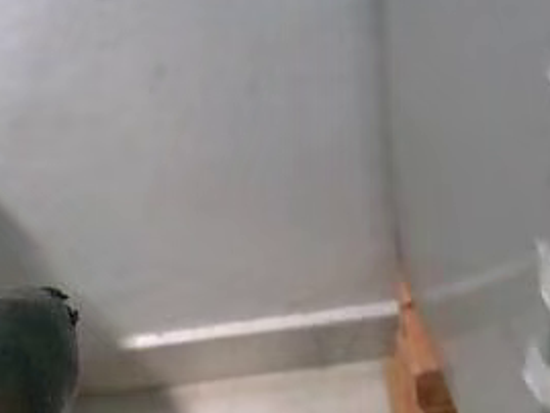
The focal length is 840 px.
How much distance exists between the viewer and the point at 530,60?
1.304ft

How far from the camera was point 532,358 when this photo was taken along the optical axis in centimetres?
47.3

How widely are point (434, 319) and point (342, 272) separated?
205 millimetres

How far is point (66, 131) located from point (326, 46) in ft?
0.913

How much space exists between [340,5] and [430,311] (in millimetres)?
308

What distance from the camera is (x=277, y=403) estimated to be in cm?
101.5

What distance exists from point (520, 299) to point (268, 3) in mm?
430

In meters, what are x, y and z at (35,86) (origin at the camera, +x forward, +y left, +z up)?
(0.832, 0.236, 0.116)

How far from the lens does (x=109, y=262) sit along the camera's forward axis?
3.118 feet

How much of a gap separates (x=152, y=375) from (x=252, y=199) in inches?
11.39

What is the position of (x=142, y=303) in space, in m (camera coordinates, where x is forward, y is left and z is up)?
(0.989, 0.159, -0.118)

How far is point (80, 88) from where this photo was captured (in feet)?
2.743

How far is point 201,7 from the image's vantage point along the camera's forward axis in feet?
2.611

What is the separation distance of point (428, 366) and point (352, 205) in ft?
0.688

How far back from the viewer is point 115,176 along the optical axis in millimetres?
892

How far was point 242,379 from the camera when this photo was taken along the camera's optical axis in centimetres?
105.1

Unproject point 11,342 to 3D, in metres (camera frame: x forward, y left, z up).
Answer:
(0.079, 0.026, -0.013)

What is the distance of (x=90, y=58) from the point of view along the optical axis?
32.25 inches
